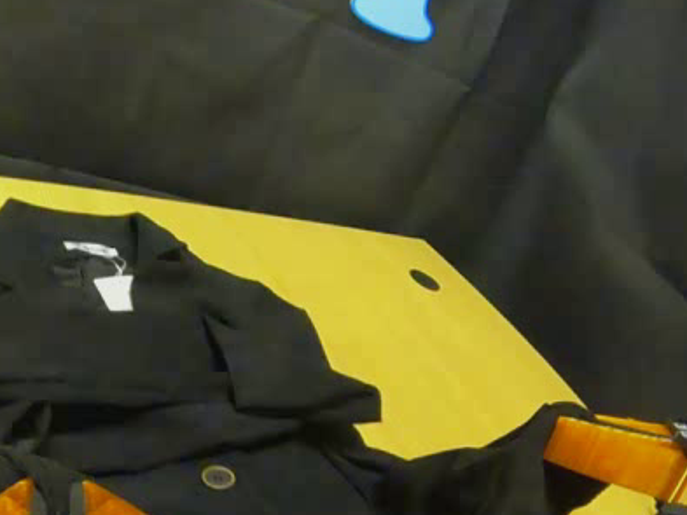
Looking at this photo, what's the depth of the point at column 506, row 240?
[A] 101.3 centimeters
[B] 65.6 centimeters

[A] 101.3 centimeters

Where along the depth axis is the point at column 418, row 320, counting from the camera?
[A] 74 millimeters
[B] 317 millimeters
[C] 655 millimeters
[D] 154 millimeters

[C] 655 millimeters

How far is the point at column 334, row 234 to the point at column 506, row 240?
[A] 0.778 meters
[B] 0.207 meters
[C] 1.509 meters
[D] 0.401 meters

[D] 0.401 meters

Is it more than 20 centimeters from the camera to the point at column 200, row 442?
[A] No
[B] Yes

[B] Yes

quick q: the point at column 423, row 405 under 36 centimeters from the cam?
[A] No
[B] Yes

[A] No

